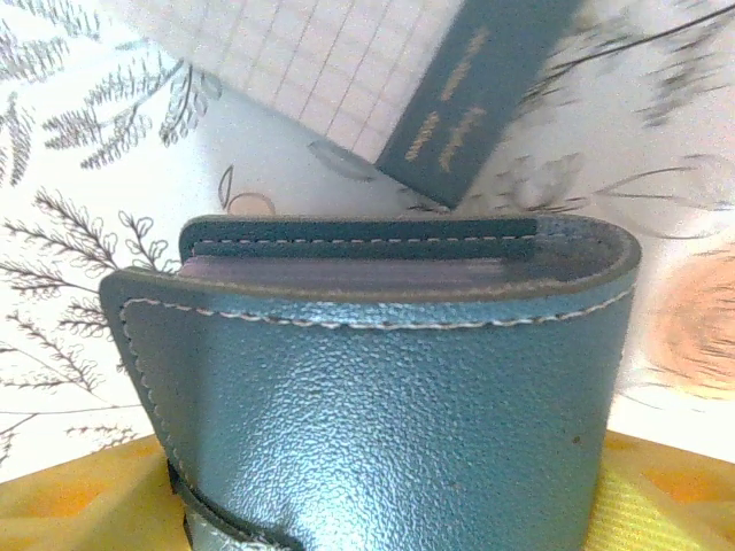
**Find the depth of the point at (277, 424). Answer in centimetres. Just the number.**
5.6

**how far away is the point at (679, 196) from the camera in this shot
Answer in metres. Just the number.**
0.088

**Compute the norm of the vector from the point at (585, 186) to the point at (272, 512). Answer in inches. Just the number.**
3.1

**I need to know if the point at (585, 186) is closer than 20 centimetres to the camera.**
yes

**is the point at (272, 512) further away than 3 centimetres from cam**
yes

